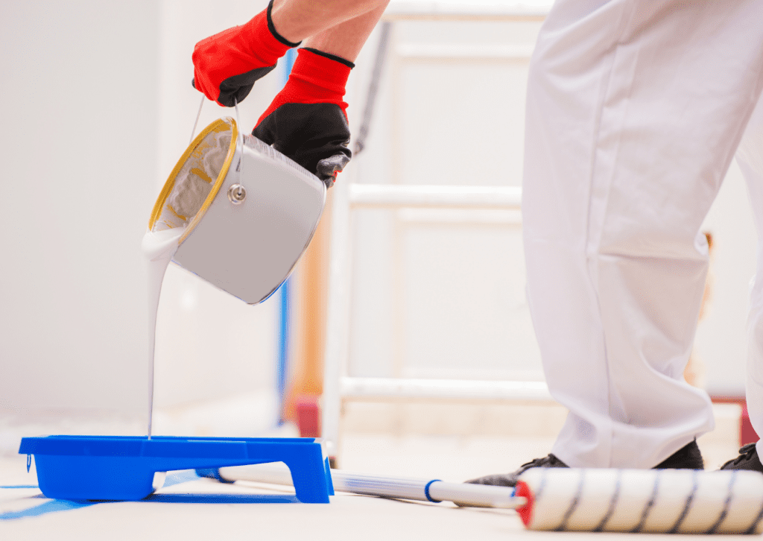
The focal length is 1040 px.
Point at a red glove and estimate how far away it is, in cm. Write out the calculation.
Pixel: (311, 115)
Edges: (308, 170), (316, 50)
Span in pixels = sqrt((316 - 308)**2 + (170 - 50)**2) = 120 px
Actual span ~ 15.8 cm
Distance from the camera = focal length * actual span / span in pixels = 1040 * 15.8 / 120 = 136.9 cm
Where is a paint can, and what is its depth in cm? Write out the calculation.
Pixel: (239, 212)
Edges: (197, 136), (279, 285)
Span in pixels = sqrt((279 - 197)**2 + (285 - 136)**2) = 170 px
Actual span ~ 19.8 cm
Distance from the camera = focal length * actual span / span in pixels = 1040 * 19.8 / 170 = 121.1 cm
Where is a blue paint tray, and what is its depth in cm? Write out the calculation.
Pixel: (165, 454)
Edges: (23, 454), (327, 460)
Span in pixels = sqrt((327 - 23)**2 + (460 - 454)**2) = 304 px
Actual span ~ 34.1 cm
Distance from the camera = focal length * actual span / span in pixels = 1040 * 34.1 / 304 = 116.7 cm
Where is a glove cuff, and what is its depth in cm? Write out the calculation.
Pixel: (319, 77)
Edges: (293, 67), (346, 91)
Span in pixels = sqrt((346 - 293)**2 + (91 - 67)**2) = 58 px
Actual span ~ 7.6 cm
Distance from the camera = focal length * actual span / span in pixels = 1040 * 7.6 / 58 = 136.3 cm
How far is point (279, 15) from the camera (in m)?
1.223
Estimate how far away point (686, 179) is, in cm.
116.2
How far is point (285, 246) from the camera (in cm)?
123.7
